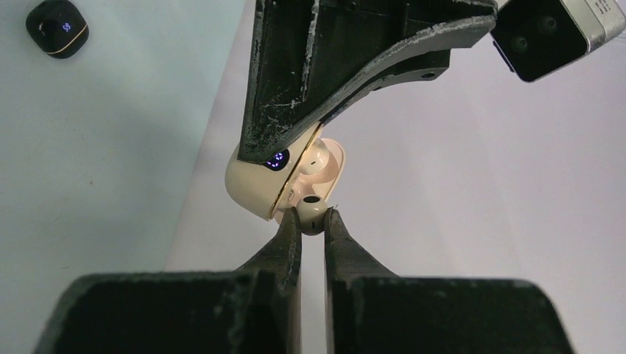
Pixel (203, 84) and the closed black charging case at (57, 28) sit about 34.1 cm from each other.
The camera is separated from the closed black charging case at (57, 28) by 29.5 cm.
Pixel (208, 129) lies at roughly 68.4 cm from the camera.
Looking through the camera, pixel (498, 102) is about 66.2 cm away.
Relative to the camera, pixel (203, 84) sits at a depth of 63.2 cm.
